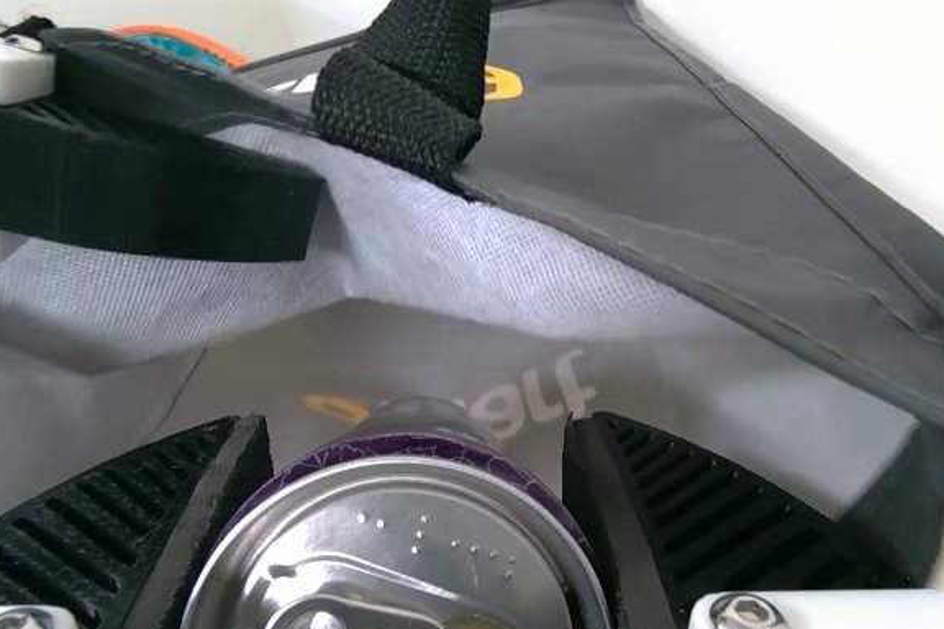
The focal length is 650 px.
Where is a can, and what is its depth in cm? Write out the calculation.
Pixel: (395, 619)
Endpoints: (194, 591), (600, 591)
Span in the image = 600 − 194 = 406 px
True span ≈ 5.0 cm
Distance from the camera = focal length × true span ÷ span in the image = 650 × 5.0 ÷ 406 = 8.0 cm
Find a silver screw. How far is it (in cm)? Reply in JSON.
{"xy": [746, 619], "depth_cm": 6.3}
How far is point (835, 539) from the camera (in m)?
0.08
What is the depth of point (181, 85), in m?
0.14
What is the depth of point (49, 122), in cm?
11.8
